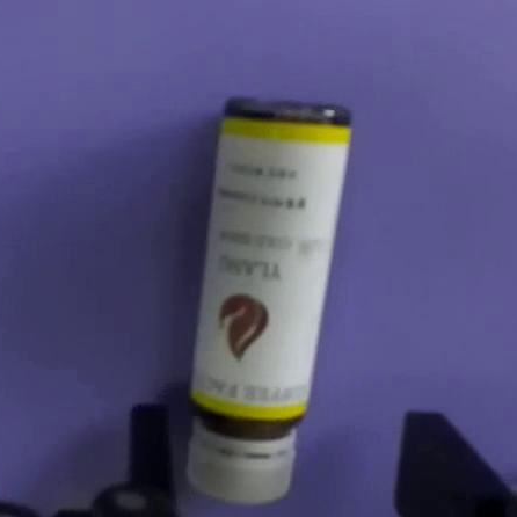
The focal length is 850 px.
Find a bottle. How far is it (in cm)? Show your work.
Position in the image: (284, 138)
Opposite edges: (232, 501), (289, 102)
Size in the image = sqrt((289 - 232)^2 + (501 - 102)^2) = 403 px
True size: about 8.0 cm
Depth = focal length * true size / size in the image = 850 * 8.0 / 403 = 16.9 cm
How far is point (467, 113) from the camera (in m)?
0.17
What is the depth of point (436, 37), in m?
0.17
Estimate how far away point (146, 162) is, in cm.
17.1
